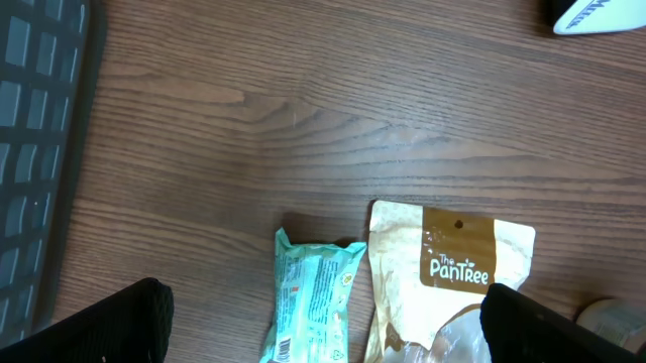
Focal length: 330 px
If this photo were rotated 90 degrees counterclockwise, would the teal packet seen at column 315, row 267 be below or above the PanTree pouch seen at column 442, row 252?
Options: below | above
below
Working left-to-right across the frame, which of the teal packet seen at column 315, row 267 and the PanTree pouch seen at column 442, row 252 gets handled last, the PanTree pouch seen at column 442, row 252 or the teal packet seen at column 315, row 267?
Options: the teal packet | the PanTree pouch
the PanTree pouch
